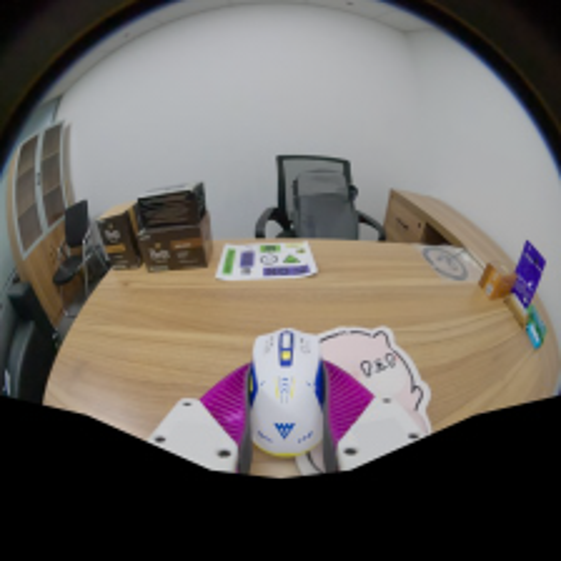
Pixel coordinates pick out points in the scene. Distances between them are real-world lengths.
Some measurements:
The point at column 401, row 201 to the point at column 164, row 196, how far? Tell me briefly.
Answer:
Roughly 1217 millimeters in a straight line.
What is the true 3D distance from the point at column 269, row 108 to the point at column 422, row 231? Tell me briefly.
Answer:
Roughly 1237 millimeters.
Of the point at column 384, row 336 and the point at column 274, row 216, which lies nearer to the camera? Tell me briefly.
Answer:
Should be the point at column 384, row 336.
Compute the depth of the point at column 296, row 189 in camera coordinates. Tell me briefly.
Answer:
The depth is 1035 millimeters.
Check if the point at column 422, row 231 is closer to camera than the point at column 401, row 201.
Answer:
yes
How far into the scene is the point at column 164, row 196, counting from the camera? Tell me briefly.
Answer:
360 millimeters, roughly.
I'd like to know the distance between the point at column 384, row 336 and the point at column 274, row 216. Tell me briefly.
Answer:
Roughly 939 millimeters in a straight line.
Are the camera and the point at column 269, row 108 separated by more than 500 millimeters?
Answer:
yes
